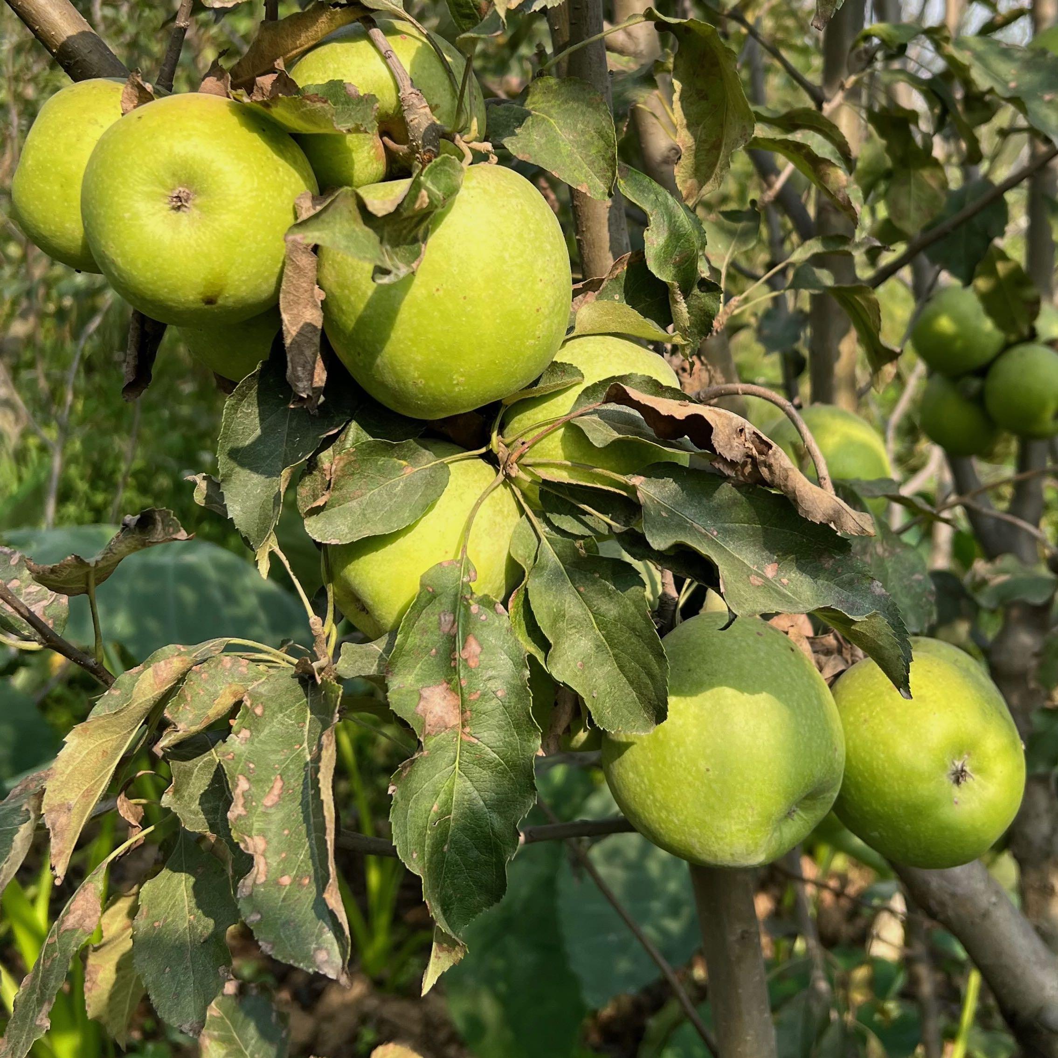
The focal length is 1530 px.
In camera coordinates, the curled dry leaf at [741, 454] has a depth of 425 mm.
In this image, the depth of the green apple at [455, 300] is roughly 414 mm.
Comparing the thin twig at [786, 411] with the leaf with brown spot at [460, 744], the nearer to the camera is the leaf with brown spot.
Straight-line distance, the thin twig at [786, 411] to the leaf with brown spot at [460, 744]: 153 mm.
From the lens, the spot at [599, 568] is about 443 mm away.
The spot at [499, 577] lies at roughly 461 mm from the camera.
